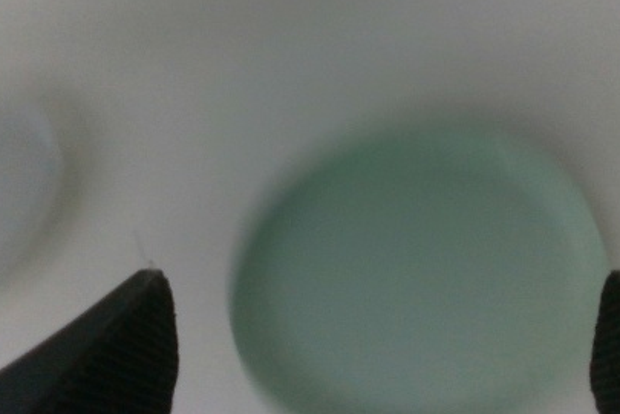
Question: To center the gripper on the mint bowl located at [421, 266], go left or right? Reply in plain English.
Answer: Hmm, right.

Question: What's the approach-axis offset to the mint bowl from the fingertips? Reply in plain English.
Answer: 216 millimeters forward.

